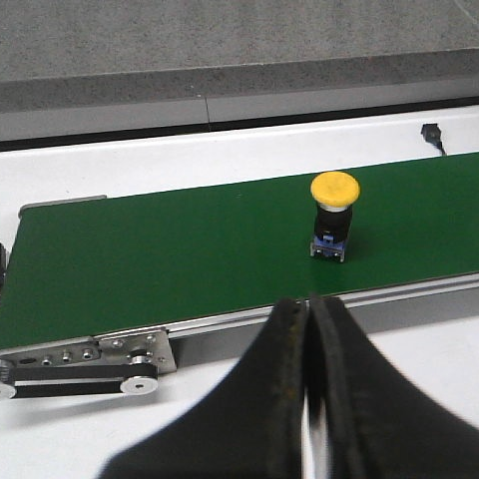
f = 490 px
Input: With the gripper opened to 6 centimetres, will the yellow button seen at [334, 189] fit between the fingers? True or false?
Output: true
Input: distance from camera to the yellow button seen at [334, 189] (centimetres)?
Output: 35.6 centimetres
